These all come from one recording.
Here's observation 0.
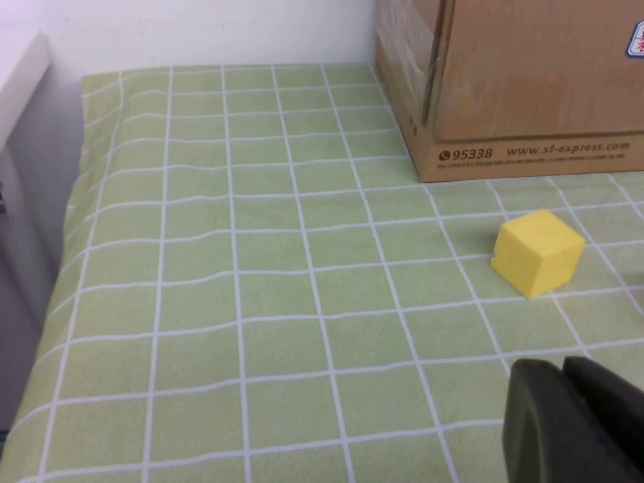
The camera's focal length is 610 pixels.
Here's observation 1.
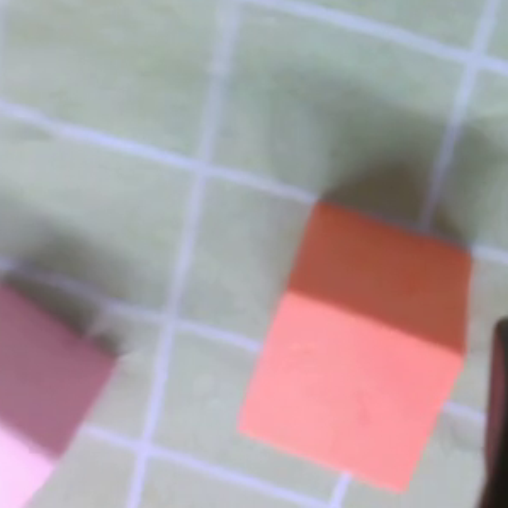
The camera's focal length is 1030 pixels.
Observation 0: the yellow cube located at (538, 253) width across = 56mm
